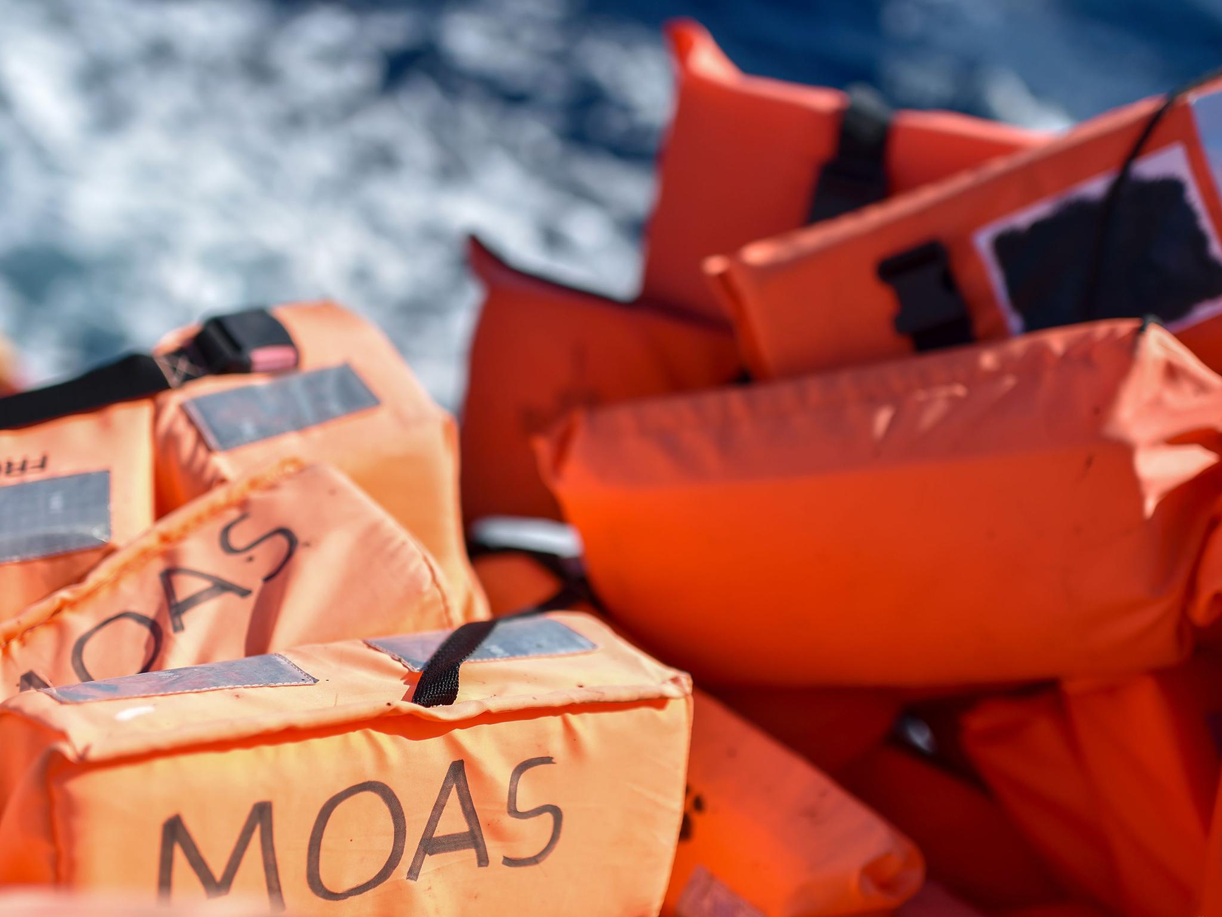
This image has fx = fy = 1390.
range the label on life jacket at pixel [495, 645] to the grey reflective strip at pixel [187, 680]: 4.7 inches
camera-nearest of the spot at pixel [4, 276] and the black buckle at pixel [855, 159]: the black buckle at pixel [855, 159]
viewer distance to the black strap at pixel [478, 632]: 22.0 inches
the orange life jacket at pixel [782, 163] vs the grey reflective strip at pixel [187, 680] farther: the orange life jacket
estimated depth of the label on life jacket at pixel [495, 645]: 21.8 inches
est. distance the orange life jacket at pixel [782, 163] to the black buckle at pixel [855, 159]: 1.9 inches
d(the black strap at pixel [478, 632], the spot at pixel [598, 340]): 11.8 inches
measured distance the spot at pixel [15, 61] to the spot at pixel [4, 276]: 8.7 inches
